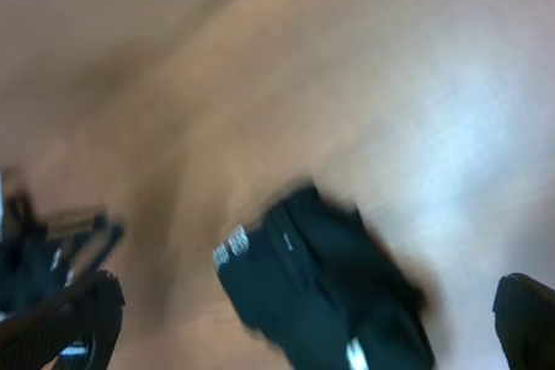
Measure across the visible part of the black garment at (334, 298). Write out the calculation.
Physical size ≈ 14.6 cm
Opposite edges: (278, 344), (387, 257)
Size in pixels = √((387 - 278)² + (344 - 257)²) = 139 px
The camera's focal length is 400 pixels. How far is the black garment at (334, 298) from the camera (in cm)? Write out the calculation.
Depth = focal length × physical size / size in pixels = 400 × 14.6 / 139 = 42.0 cm
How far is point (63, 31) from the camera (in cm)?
47.6
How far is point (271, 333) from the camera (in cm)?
42.8
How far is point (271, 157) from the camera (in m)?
0.508
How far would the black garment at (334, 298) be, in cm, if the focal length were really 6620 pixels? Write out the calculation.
Depth = focal length × physical size / size in pixels = 6620 × 14.6 / 139 = 695.3 cm
